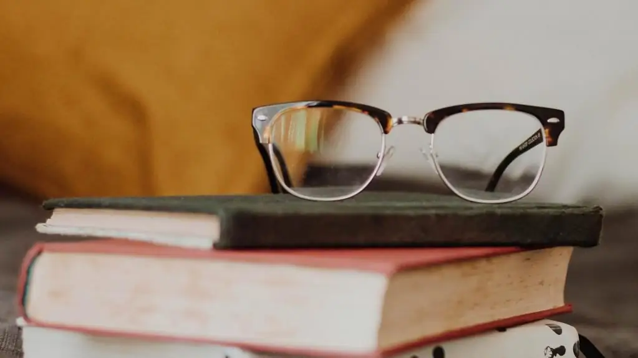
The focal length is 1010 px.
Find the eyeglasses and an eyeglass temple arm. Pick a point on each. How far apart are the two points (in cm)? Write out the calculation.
Eyeglasses: at (362, 149), depth ≈ 53.4 cm
Eyeglass temple arm: at (513, 157), depth ≈ 51.1 cm
Gap in the image plane ≈ 7.5 cm
Depth gap = 53.4 - 51.1 = 2.3 cm
Distance = sqrt(gap in the image plane^2 + depth gap^2) = sqrt(7.5^2 + 2.3^2) = 7.8 cm
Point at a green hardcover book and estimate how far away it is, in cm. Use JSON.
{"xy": [324, 222], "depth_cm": 36.1}
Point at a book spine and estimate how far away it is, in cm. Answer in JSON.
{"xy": [400, 231], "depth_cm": 36.9}
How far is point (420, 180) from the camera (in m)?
0.547
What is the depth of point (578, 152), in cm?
52.6
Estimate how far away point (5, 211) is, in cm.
55.9
